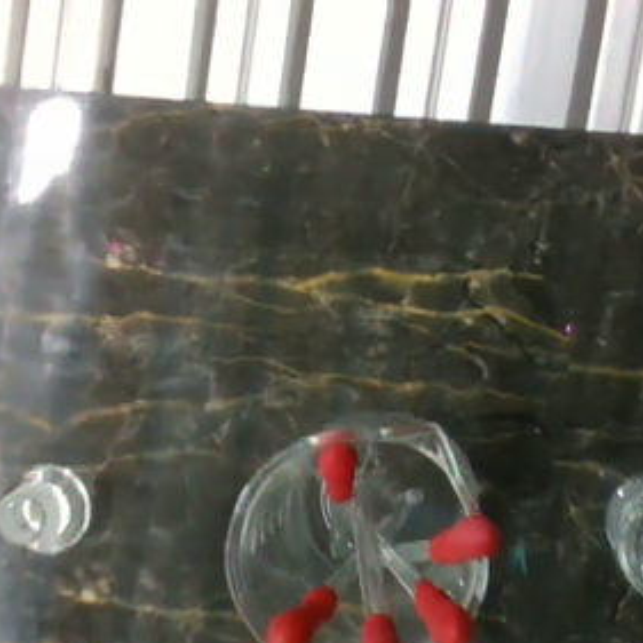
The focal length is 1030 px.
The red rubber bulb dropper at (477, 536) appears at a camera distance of 32.1 centimetres.
